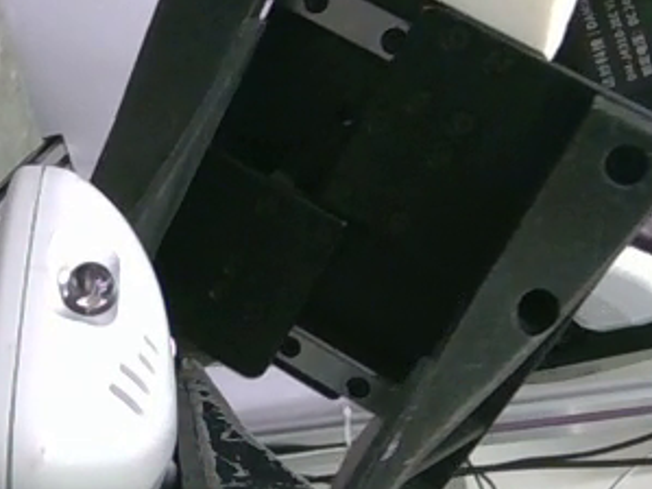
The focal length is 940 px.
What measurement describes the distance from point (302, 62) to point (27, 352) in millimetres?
138

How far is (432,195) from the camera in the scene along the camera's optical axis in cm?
21.4

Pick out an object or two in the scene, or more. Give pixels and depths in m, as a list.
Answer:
- remote [70,367]: 0.086 m

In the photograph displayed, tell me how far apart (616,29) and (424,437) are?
14.2cm

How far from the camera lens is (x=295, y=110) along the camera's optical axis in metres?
0.215

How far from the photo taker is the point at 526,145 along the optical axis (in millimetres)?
209

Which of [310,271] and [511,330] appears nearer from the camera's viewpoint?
[511,330]

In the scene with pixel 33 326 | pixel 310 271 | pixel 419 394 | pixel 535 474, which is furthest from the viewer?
pixel 535 474

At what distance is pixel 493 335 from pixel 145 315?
0.107 m

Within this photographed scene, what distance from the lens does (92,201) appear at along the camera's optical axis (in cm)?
10.1

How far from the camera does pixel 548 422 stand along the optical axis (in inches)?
32.67

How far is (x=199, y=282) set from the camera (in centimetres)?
22.4

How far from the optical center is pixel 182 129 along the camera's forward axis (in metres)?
0.190

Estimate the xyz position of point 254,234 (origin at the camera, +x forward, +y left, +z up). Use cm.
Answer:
(21.9, 1.7, 0.2)

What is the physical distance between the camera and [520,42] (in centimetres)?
21.1

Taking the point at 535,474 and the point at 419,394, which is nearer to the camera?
the point at 419,394

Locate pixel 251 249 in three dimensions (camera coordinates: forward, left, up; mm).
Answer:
(220, 18, -1)

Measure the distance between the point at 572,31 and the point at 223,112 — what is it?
11.9 cm
